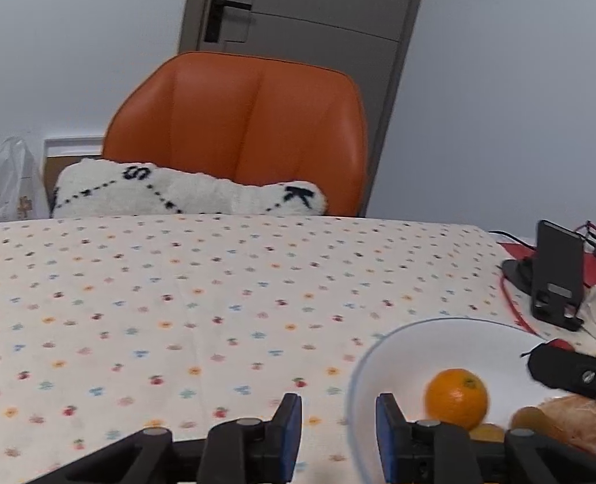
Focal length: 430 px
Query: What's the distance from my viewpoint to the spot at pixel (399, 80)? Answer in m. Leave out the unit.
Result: 1.709
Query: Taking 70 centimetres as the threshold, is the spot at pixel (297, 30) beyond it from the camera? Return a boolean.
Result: True
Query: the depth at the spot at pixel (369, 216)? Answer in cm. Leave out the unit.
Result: 193.6
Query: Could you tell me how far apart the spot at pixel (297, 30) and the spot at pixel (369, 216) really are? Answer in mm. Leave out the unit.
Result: 888
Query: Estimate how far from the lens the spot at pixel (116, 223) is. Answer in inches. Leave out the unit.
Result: 16.4
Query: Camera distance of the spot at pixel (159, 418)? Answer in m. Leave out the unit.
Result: 0.215
